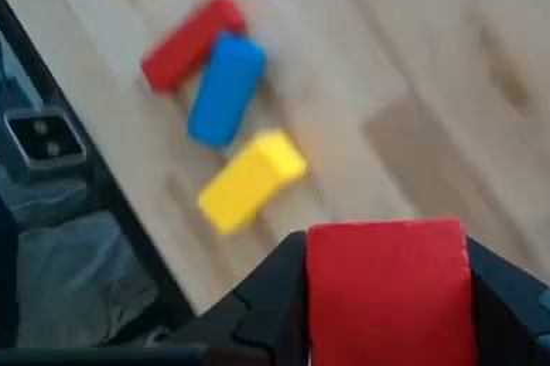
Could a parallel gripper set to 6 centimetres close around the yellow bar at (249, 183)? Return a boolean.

True

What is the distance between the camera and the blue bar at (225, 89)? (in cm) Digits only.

26.5

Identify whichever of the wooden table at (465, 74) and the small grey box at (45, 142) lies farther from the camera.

small grey box

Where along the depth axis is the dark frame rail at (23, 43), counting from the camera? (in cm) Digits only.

34.8

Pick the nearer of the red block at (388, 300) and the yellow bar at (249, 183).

red block

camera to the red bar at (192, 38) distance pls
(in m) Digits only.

0.281

